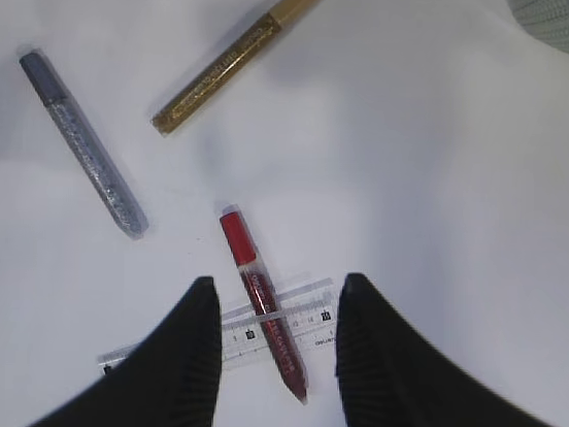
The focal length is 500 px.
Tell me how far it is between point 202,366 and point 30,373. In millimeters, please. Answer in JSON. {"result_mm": 307}
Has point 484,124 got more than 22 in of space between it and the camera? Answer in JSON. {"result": false}
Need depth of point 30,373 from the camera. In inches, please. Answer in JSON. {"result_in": 13.7}
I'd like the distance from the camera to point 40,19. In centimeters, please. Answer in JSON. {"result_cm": 31.2}
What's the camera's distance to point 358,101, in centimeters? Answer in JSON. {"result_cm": 31.4}
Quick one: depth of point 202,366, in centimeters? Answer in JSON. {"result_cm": 9.7}
